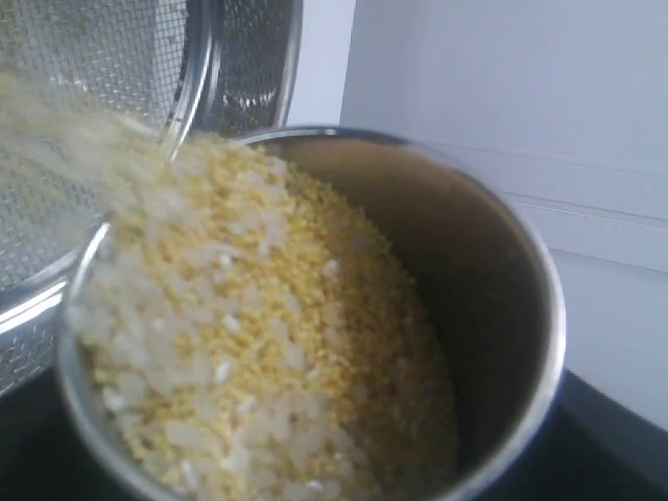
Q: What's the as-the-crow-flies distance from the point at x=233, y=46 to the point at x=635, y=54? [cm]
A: 63.2 centimeters
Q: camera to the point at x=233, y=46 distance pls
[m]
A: 0.221 meters
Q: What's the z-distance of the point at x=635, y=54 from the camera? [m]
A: 0.662 meters
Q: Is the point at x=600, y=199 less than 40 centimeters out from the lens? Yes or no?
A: no
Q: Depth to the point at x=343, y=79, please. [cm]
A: 44.5 centimeters
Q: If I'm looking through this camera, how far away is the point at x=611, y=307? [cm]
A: 71.2 centimeters
